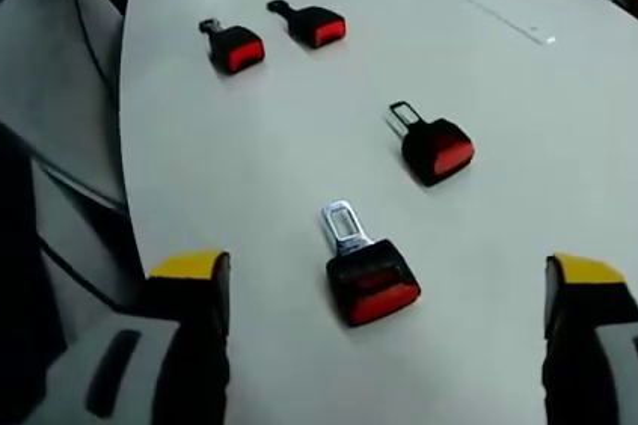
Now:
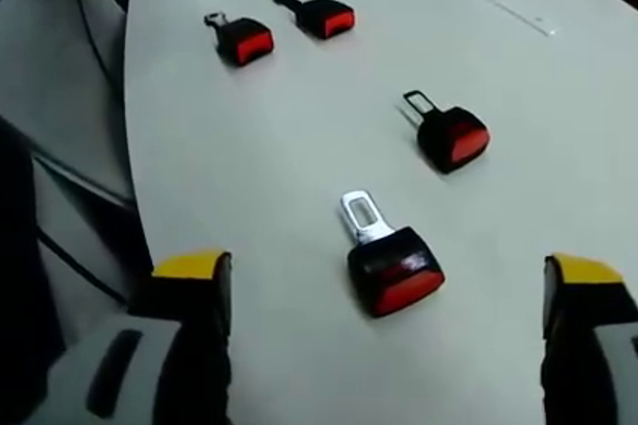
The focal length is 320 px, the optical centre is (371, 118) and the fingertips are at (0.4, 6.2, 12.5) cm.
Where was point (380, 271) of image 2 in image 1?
[357, 282]
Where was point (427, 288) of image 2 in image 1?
[403, 300]
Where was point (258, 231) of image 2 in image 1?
[245, 237]
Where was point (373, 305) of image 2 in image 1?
[349, 314]
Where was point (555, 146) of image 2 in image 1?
[544, 157]
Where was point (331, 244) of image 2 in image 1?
[313, 253]
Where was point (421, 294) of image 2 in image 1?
[397, 306]
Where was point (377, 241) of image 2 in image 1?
[356, 253]
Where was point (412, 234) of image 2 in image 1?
[390, 246]
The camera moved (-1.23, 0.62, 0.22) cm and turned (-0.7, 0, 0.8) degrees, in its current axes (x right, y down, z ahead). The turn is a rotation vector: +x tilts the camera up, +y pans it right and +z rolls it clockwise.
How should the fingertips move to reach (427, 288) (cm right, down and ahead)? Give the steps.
Same point in image 1: (403, 300)
Lens distortion: too large to triangulate
Depth by eye ≈ 17.2 cm
Right of the camera ≈ 3.4 cm
Down from the camera ≈ 10.3 cm
From the fingertips = (right, down, depth) − fingertips = (3.4, 10.3, 17.2) − (0.4, 6.2, 12.5) = (3.0, 4.1, 4.7) cm
If I closed now, would that point be between the fingertips? no
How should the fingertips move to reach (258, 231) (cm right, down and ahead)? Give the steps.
Same point in image 1: (245, 237)
Lens distortion: too large to triangulate
Depth by eye ≈ 20.8 cm
Right of the camera ≈ -8.1 cm
Down from the camera ≈ 8.1 cm
From the fingertips = (right, down, depth) − fingertips = (-8.1, 8.1, 20.8) − (0.4, 6.2, 12.5) = (-8.5, 1.9, 8.3) cm
If I closed now, would that point be between the fingertips? no
